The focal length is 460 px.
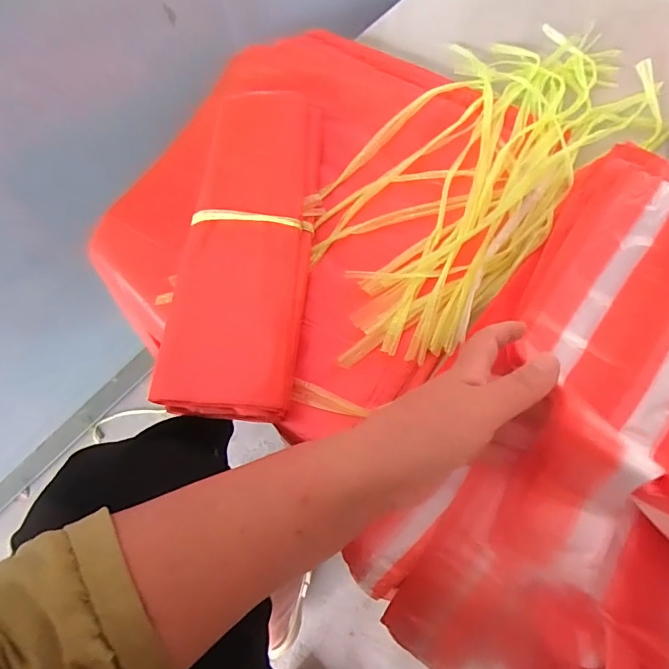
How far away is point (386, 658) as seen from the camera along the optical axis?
0.740 m

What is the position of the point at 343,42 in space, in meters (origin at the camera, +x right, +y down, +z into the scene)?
(0.011, -0.388, 0.603)

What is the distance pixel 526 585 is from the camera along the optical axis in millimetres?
333

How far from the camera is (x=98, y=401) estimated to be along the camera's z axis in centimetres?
89.0

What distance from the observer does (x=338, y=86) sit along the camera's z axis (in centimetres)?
57.0

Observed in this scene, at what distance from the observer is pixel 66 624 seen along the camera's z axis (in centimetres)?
22.4

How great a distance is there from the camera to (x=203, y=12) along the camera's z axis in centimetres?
55.0

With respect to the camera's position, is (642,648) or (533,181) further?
(533,181)

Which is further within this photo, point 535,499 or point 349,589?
point 349,589

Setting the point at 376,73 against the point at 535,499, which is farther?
the point at 376,73

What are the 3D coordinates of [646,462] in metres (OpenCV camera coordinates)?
(0.169, 0.069, 0.251)

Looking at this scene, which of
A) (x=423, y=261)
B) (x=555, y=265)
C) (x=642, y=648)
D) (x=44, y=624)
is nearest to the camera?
(x=44, y=624)

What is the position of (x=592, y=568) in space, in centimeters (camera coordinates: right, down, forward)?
(17.1, 15.5, 30.8)

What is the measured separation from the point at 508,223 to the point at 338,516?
14.35 inches

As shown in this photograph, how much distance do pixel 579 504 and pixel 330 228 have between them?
345 mm

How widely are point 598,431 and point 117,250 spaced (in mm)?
466

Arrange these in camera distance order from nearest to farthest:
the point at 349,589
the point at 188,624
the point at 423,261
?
the point at 188,624 → the point at 423,261 → the point at 349,589

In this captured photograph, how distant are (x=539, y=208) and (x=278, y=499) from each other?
412 mm

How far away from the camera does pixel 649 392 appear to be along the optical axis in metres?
0.368

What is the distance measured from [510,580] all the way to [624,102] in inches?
22.36

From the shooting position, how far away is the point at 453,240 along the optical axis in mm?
476

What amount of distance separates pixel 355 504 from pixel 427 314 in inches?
8.95

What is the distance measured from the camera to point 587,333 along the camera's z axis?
0.379m
